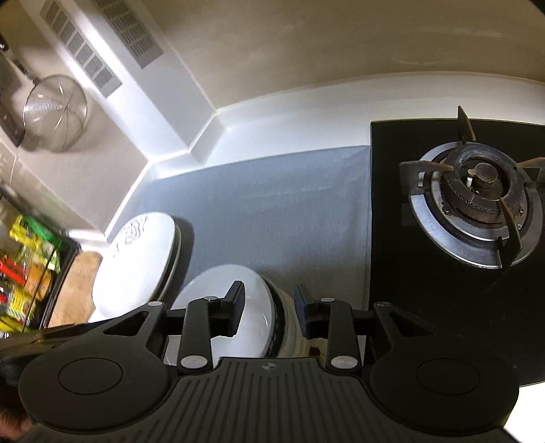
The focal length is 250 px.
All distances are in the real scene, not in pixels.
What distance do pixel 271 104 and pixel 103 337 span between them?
56.1cm

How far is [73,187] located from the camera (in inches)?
16.08

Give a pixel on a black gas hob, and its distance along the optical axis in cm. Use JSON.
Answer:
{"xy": [477, 208], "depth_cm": 21.0}

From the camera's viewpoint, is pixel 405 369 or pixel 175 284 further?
pixel 175 284

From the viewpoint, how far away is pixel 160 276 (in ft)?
1.109

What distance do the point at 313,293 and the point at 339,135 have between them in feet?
0.951

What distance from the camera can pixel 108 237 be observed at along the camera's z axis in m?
0.482

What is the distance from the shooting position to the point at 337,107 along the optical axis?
478 mm

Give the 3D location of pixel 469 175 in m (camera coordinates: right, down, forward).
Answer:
(0.236, -0.062, 0.232)

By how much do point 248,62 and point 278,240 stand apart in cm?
38.3

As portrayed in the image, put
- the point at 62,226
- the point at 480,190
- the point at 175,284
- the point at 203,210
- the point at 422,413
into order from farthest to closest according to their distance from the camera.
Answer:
the point at 62,226
the point at 203,210
the point at 175,284
the point at 480,190
the point at 422,413

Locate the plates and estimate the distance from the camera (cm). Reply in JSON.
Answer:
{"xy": [136, 262], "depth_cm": 42.7}

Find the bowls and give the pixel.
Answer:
(257, 312)

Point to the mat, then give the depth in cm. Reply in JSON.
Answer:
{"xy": [272, 211], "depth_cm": 38.0}

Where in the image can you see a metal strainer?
(54, 112)

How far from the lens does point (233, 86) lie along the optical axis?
515 millimetres

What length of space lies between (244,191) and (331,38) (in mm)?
336

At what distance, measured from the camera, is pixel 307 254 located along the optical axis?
31.5 cm

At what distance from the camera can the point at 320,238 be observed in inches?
12.61

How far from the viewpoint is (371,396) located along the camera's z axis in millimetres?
44

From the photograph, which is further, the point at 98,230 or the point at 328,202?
the point at 98,230

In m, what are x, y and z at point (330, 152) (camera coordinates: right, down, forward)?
(0.097, -0.124, 0.399)
